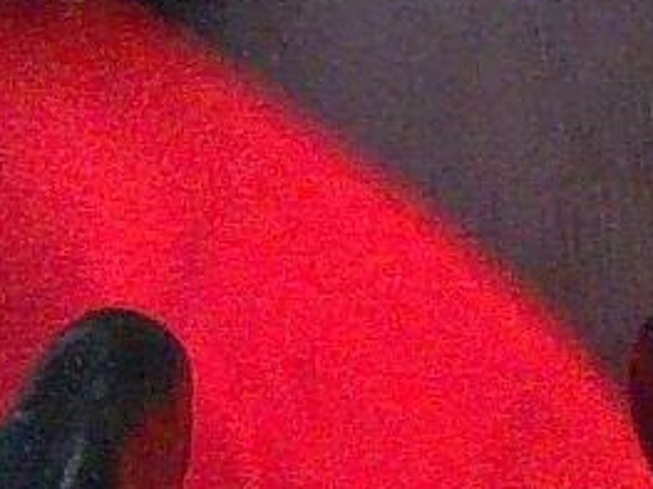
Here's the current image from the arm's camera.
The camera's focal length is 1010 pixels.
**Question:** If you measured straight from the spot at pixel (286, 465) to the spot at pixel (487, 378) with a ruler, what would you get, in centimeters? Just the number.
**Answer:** 5.6

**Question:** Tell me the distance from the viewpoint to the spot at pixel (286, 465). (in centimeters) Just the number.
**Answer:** 25.1

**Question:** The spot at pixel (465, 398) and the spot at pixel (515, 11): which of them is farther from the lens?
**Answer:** spot at pixel (515, 11)

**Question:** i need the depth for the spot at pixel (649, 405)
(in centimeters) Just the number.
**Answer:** 9.7

